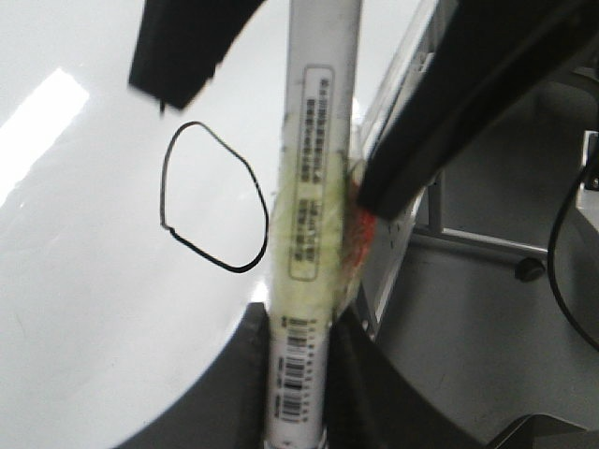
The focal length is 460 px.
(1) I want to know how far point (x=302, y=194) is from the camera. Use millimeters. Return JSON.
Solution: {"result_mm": 83}
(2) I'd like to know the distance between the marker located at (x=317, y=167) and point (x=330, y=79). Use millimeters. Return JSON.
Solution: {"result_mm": 16}
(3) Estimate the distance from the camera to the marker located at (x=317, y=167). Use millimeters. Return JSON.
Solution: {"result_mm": 83}
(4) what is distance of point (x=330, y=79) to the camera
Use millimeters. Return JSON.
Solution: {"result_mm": 82}
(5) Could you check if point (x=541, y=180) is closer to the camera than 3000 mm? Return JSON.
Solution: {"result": true}
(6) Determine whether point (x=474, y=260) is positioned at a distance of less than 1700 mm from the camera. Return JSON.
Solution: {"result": true}
